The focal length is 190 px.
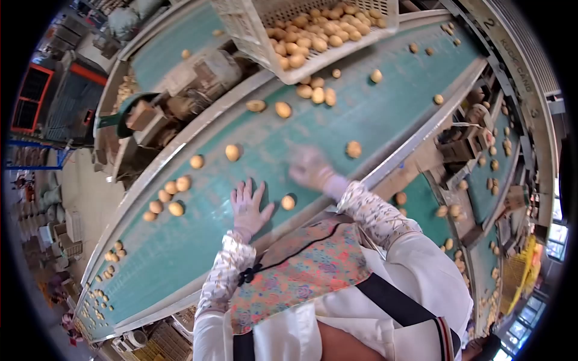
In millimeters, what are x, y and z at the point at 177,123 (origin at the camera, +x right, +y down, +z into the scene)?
(-370, -190, 515)

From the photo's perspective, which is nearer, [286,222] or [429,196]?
[286,222]

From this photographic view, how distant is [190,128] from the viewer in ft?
1.671

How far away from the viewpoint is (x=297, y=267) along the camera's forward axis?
10.56 inches

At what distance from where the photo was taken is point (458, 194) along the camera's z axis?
2.254 ft

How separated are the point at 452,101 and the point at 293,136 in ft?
2.561

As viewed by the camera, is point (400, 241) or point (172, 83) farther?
point (172, 83)

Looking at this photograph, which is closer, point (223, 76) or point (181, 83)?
point (181, 83)

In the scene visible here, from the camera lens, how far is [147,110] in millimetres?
368

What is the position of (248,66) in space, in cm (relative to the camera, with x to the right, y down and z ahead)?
(-15.4, -42.7, 58.9)

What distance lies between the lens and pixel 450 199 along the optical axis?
0.723 metres

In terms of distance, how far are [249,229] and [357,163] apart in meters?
0.383

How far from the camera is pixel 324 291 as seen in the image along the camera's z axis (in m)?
0.206

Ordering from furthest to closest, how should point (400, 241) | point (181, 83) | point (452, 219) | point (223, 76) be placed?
point (452, 219) > point (223, 76) > point (181, 83) > point (400, 241)

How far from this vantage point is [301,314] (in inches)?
7.65

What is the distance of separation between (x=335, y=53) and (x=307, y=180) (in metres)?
0.373

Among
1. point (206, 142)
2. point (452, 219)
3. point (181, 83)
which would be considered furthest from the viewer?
point (452, 219)

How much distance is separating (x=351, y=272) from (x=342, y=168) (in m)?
0.394

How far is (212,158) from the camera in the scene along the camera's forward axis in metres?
0.559

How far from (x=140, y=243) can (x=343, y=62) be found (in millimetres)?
1052

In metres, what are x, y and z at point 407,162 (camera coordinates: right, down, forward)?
(0.502, -0.079, 0.677)

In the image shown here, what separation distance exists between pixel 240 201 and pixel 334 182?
263 mm

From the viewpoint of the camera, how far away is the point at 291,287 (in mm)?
230
